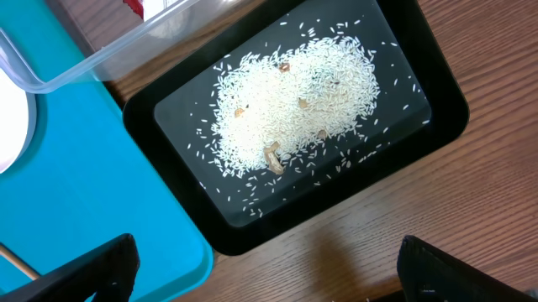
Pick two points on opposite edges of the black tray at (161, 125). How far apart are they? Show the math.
Actual size ~ 27.8 cm
Edge pixels: (163, 177), (431, 32)
Size in the image = sqrt((431 - 163)**2 + (177 - 32)**2) = 305 px
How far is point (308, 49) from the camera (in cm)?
26.7
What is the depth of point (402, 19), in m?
0.245
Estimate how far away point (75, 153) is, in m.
0.307
